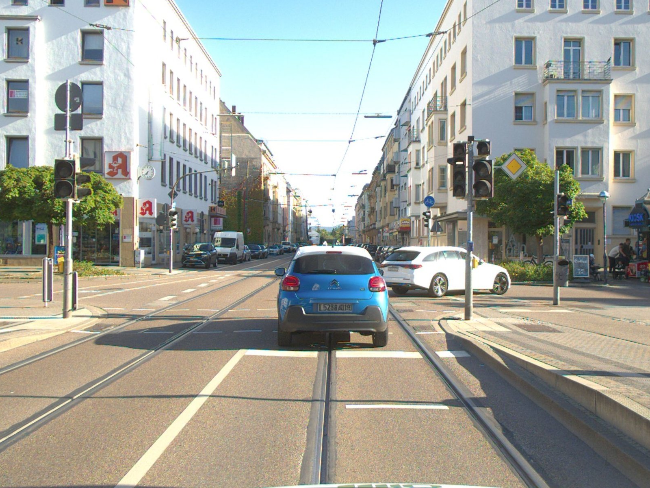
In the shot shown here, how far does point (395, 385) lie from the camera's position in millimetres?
7202

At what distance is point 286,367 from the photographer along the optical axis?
27.2ft

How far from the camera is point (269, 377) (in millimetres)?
7692

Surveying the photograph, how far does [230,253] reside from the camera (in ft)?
168

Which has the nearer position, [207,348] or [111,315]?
[207,348]

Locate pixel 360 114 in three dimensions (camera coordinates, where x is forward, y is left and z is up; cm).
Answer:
(3917, -214, 741)

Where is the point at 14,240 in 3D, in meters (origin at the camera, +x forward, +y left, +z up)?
(39.87, 18.42, 0.21)

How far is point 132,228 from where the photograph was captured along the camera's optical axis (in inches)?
1547

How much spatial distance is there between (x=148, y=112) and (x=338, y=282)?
35.4 m

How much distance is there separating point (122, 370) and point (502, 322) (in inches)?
305

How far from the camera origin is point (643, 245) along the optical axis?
31.8 meters

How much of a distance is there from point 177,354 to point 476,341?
14.1 feet

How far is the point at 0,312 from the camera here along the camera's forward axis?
1507 centimetres

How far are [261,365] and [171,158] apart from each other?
41.7 metres

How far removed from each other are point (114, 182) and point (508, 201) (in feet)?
75.7

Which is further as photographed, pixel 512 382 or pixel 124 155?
pixel 124 155

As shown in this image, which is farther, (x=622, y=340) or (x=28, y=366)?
(x=622, y=340)

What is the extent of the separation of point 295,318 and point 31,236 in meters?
34.3

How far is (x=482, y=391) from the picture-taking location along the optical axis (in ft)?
23.2

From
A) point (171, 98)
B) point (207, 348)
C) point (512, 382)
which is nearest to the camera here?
point (512, 382)

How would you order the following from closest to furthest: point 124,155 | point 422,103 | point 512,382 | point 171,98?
point 512,382 → point 124,155 → point 171,98 → point 422,103

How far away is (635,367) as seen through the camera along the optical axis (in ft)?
22.9

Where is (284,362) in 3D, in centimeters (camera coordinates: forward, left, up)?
(869, 53, -149)
